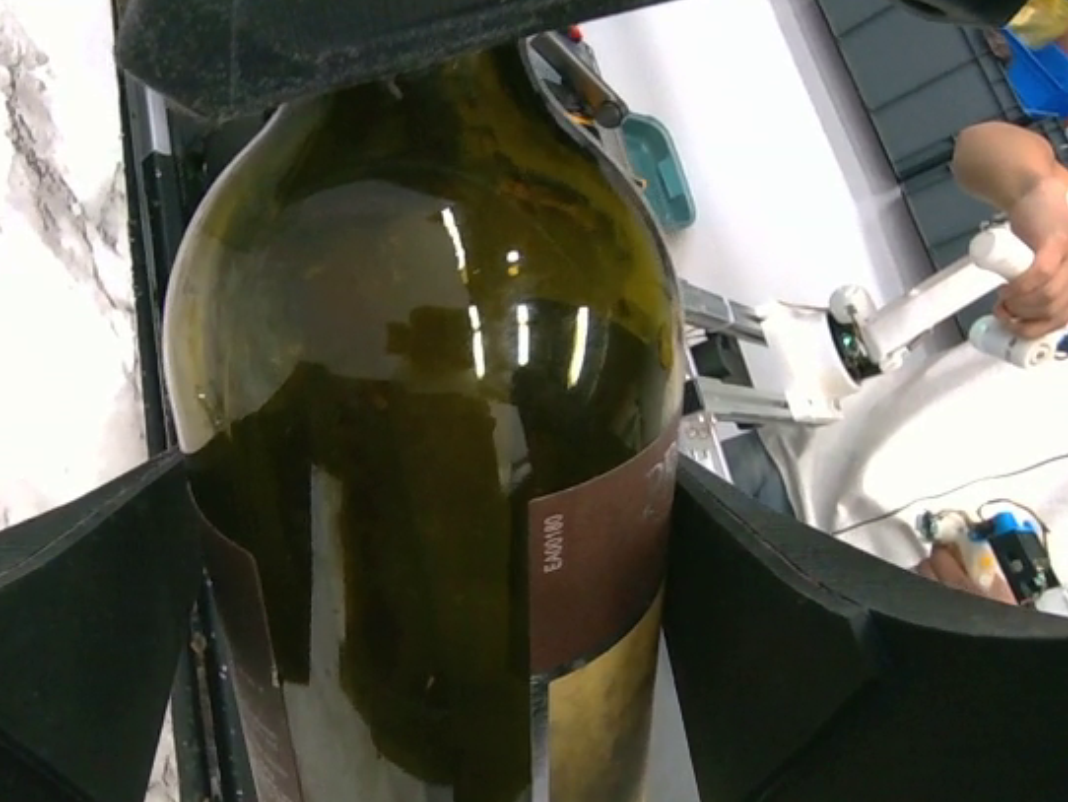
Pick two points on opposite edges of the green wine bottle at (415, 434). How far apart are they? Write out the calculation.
Physical span ≈ 6.7 cm
Edges: (178, 434), (674, 434)
Span in pixels = 674 - 178 = 496 px
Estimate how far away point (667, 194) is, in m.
2.270
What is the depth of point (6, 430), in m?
0.279
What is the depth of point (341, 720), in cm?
10.3
